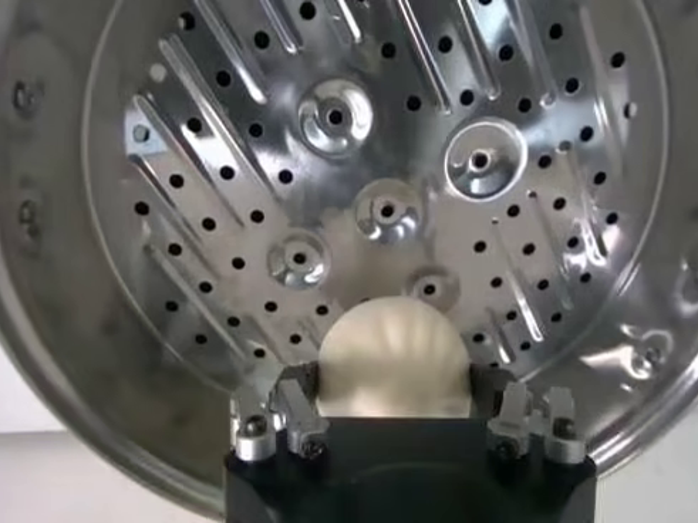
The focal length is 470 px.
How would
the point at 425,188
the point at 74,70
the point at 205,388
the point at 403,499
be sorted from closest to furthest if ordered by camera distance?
the point at 403,499 < the point at 74,70 < the point at 425,188 < the point at 205,388

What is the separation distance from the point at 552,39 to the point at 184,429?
0.815 feet

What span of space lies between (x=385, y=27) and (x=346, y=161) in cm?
6.0

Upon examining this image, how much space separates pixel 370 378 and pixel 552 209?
0.127 m

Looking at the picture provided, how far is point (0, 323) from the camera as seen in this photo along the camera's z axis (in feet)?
0.571

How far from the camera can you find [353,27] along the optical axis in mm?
197

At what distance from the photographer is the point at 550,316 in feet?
0.850

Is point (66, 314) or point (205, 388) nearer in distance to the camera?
point (66, 314)

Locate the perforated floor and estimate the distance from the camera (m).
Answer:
(381, 171), 0.226 m

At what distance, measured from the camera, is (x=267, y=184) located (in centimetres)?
22.6

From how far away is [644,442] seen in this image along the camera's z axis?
0.201m

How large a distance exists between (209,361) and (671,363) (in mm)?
238

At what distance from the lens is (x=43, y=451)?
0.477 metres

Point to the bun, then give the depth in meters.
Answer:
[393,356], 0.216 meters

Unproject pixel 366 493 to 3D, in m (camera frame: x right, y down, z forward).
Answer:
(0.005, 0.066, 0.131)

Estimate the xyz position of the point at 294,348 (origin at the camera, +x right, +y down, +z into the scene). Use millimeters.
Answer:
(-31, 50, 269)

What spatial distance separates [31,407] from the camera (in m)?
0.461

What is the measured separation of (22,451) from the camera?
0.475 meters

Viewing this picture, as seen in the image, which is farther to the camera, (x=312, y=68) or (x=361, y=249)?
(x=361, y=249)
